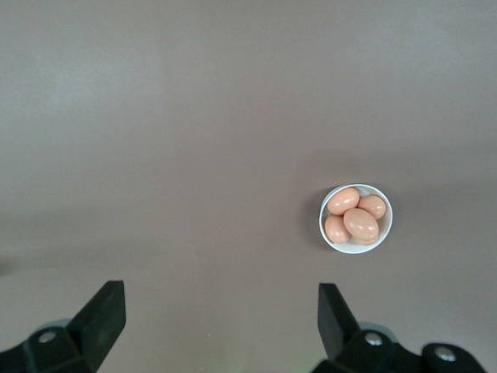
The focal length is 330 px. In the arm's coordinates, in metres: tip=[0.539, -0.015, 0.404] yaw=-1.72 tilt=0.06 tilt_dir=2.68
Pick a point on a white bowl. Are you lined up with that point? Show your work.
White bowl: at (351, 248)
Spot straight below the gripper: (241, 163)
Gap right in the picture ≈ 0.177 m
Gap up in the picture ≈ -0.136 m
Picture right, in the arm's axes = (cos(yaw), sin(yaw)) = (cos(-1.72), sin(-1.72)) = (-0.149, -0.989)
Picture up, in the arm's axes = (-sin(yaw), cos(yaw)) = (0.989, -0.149)
Move = gap right × picture right + gap up × picture up = 0.177 × (-0.149, -0.989) + (-0.136) × (0.989, -0.149) = (-0.161, -0.155) m
Target = tip + move = (0.539, -0.015) + (-0.161, -0.155) = (0.378, -0.170) m
Distance to move = √((-0.161)² + (-0.155)²) = 0.223 m
Lined up (within 0.02 m)? 0.223 ≥ 0.02, so no
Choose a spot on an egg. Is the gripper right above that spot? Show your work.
Egg: at (345, 199)
Spot straight below the gripper: (241, 163)
Gap right in the picture ≈ 0.164 m
Gap up in the picture ≈ -0.052 m
Picture right, in the arm's axes = (cos(yaw), sin(yaw)) = (cos(-1.72), sin(-1.72)) = (-0.149, -0.989)
Picture up, in the arm's axes = (-sin(yaw), cos(yaw)) = (0.989, -0.149)
Move = gap right × picture right + gap up × picture up = 0.164 × (-0.149, -0.989) + (-0.052) × (0.989, -0.149) = (-0.076, -0.154) m
Target = tip + move = (0.539, -0.015) + (-0.076, -0.154) = (0.463, -0.169) m
Distance to move = √((-0.076)² + (-0.154)²) = 0.172 m
Lined up (within 0.02 m)? 0.172 ≥ 0.02, so no
